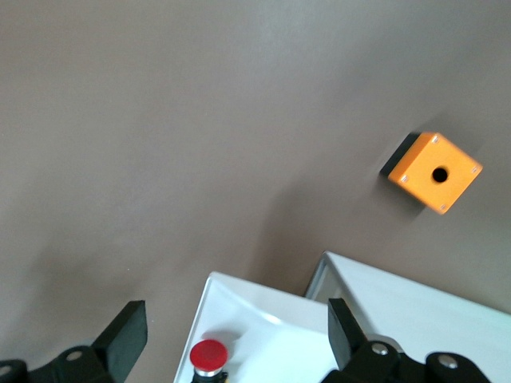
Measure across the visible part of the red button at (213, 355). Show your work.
Physical span ≈ 3.7 cm
Endpoints: (190, 355), (227, 355)
Span in the image = 227 - 190 = 37 px
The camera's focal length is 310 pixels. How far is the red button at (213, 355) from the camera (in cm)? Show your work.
Distance from the camera = focal length * physical span / span in the image = 310 * 3.7 / 37 = 31.0 cm
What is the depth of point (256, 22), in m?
0.393
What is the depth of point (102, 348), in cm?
11.3
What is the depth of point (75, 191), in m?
0.439
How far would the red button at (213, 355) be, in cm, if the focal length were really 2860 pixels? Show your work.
Distance from the camera = focal length * physical span / span in the image = 2860 * 3.7 / 37 = 286.0 cm
